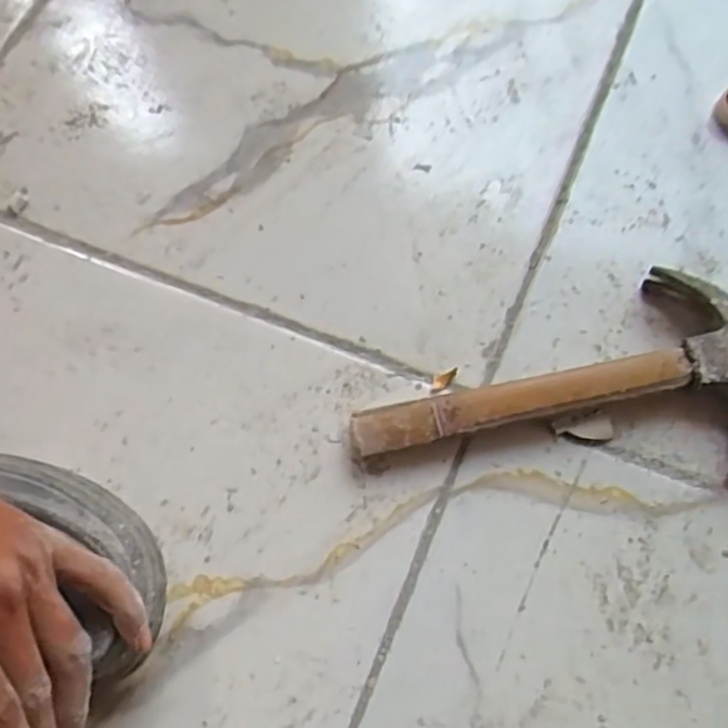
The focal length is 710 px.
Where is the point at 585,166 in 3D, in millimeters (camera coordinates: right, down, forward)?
(138, -123, 445)

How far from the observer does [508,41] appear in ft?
1.57

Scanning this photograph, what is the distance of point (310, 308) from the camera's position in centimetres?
42.6

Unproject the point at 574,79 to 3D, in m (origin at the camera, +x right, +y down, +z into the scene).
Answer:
(0.138, -0.187, 0.469)

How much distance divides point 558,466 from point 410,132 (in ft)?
0.77

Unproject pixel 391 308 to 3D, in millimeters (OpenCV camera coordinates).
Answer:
(16, -33, 422)

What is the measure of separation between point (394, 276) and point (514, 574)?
18.2 centimetres

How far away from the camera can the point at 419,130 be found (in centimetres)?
46.3

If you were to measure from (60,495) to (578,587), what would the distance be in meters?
0.26

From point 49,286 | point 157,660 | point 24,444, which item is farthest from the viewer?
point 49,286

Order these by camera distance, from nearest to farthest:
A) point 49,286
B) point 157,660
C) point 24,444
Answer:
point 157,660 → point 24,444 → point 49,286

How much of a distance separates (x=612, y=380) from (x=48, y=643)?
29.3 centimetres

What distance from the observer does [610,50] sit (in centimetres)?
47.4

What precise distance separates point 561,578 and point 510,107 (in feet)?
0.97

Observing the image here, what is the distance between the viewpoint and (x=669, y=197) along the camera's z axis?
42.9cm

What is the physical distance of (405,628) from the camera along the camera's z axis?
0.35 m

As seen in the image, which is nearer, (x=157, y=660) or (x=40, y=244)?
(x=157, y=660)

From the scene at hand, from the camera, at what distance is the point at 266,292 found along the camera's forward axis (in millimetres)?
429

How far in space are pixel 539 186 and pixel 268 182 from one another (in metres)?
0.17

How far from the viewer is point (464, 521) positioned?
37.2 centimetres

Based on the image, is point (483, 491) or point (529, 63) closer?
point (483, 491)

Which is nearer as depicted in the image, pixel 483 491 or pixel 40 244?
pixel 483 491

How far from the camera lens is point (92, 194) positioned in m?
0.46
